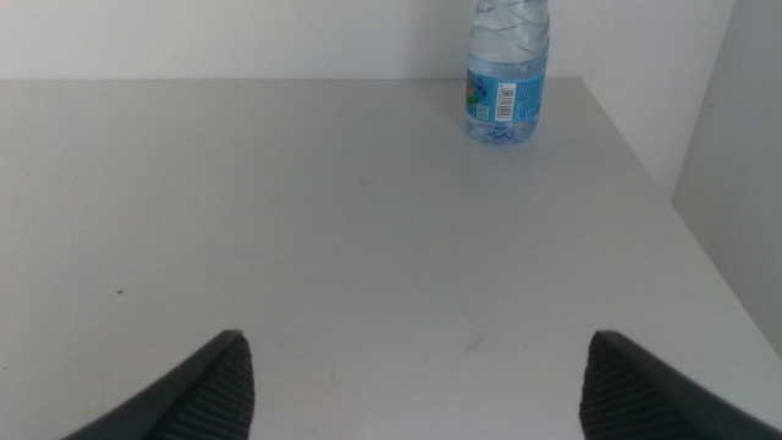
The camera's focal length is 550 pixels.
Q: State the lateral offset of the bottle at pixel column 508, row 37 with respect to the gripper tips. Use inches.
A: Right 3.3 in
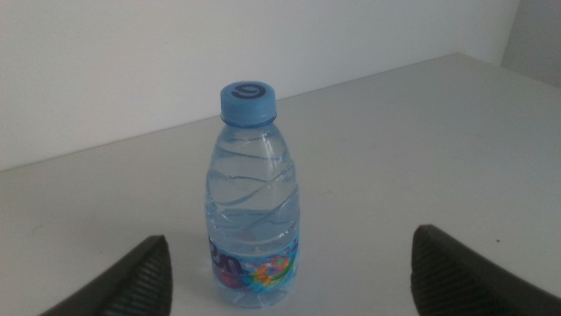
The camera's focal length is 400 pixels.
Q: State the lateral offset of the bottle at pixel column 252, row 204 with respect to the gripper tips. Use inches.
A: Left 0.8 in
